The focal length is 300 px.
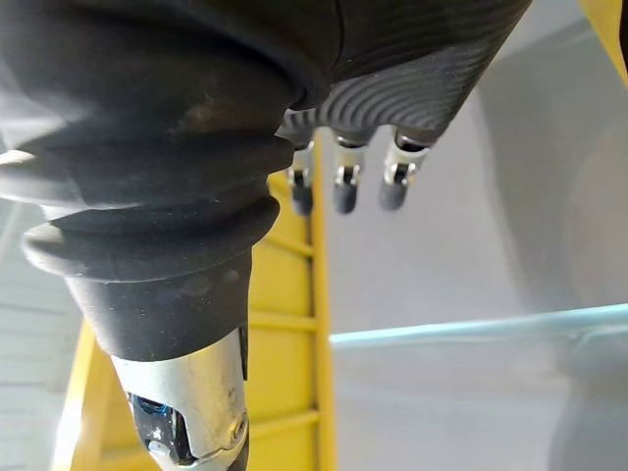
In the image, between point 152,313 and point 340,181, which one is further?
point 340,181

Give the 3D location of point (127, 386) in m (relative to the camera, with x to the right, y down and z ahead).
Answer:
(-0.042, 0.033, 0.070)

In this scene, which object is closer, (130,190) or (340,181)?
(130,190)

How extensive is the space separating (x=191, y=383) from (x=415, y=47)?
9.0 cm

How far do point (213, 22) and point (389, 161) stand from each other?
0.12 m

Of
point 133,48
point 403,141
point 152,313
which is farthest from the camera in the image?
point 403,141

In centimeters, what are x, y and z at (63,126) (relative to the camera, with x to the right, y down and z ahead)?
(-3.5, -1.8, 4.3)

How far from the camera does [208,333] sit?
0.228 feet

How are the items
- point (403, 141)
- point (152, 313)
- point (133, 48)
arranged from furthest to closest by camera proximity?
point (403, 141)
point (152, 313)
point (133, 48)

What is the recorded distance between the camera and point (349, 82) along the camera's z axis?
73mm

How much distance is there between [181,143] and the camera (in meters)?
0.05

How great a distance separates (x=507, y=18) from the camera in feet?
0.22

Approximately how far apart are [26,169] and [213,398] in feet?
0.20

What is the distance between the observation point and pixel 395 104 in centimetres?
8.1

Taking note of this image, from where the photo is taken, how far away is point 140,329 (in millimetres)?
63

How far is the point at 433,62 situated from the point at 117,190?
69 millimetres

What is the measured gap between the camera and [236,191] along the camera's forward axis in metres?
0.06

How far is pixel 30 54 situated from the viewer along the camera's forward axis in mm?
35

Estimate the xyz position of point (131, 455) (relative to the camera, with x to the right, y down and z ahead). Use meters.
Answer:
(-0.064, 0.076, 0.108)

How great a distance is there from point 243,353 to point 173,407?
0.066ft

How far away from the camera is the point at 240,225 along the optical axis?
0.203 ft
